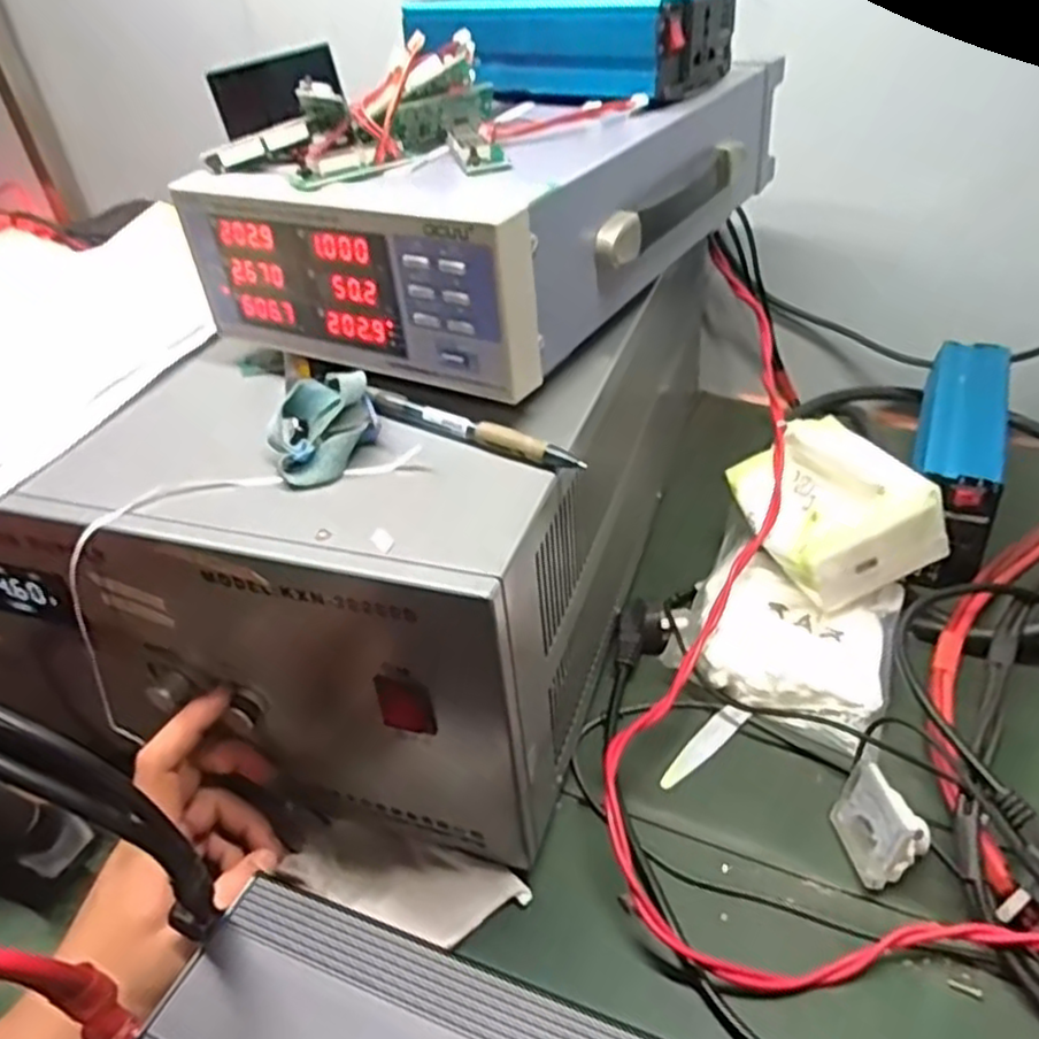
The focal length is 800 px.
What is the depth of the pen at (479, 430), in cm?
39.0
